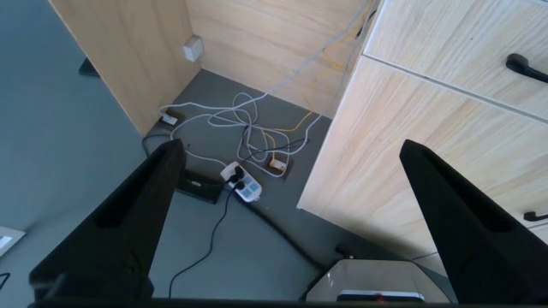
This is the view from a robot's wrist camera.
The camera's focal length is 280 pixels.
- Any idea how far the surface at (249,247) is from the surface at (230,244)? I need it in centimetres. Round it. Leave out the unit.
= 6
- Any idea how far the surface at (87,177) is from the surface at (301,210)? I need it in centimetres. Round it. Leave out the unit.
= 76
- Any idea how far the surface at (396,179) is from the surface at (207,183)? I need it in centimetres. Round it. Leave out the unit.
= 64
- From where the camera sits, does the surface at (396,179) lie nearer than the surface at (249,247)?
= yes
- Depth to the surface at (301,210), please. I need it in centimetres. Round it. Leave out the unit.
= 101
